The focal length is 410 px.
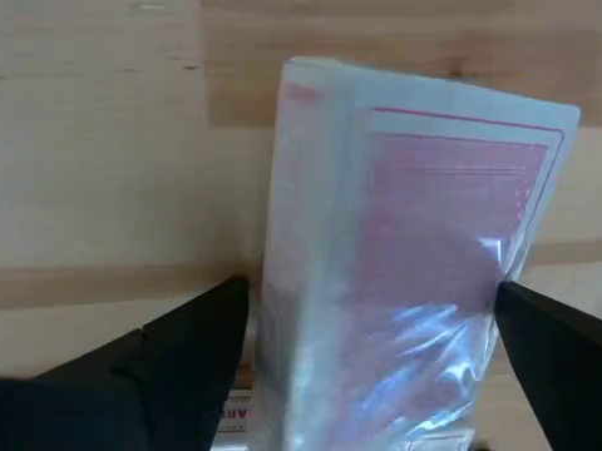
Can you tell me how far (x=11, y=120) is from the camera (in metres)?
0.07

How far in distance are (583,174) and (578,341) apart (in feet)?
0.16

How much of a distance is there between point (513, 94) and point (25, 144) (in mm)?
99

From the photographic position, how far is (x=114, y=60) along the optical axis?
0.07m

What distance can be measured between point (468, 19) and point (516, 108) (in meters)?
0.02

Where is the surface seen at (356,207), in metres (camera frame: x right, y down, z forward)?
(0.012, -0.004, 0.087)

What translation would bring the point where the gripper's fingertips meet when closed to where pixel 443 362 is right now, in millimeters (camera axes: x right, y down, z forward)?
(20, 19, 2)

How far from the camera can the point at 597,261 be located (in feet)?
0.36

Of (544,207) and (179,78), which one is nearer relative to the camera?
(179,78)

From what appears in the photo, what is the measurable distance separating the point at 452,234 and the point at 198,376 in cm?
6.4

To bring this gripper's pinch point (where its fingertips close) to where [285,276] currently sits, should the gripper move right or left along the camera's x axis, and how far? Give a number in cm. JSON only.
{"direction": "left", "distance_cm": 2.3}

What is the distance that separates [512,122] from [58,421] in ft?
0.31

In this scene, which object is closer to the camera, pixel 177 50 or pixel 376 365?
pixel 177 50

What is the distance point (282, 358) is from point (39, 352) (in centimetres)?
5.4

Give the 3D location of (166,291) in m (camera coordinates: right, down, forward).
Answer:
(-0.030, 0.015, 0.093)

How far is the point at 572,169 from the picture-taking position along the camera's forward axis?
9.7 centimetres

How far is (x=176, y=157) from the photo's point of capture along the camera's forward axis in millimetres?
82

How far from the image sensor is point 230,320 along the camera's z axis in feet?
0.30

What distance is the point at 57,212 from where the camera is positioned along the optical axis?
0.08 meters

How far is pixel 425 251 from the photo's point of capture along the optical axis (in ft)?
0.31

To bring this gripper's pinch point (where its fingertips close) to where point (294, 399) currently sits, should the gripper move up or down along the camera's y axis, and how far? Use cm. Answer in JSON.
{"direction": "down", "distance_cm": 2.5}

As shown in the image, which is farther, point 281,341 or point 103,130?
point 281,341

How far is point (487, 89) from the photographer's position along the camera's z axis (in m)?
0.08

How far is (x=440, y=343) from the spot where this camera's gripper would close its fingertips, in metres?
0.02

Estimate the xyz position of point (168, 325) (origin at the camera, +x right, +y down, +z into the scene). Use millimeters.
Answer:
(-25, 19, 79)
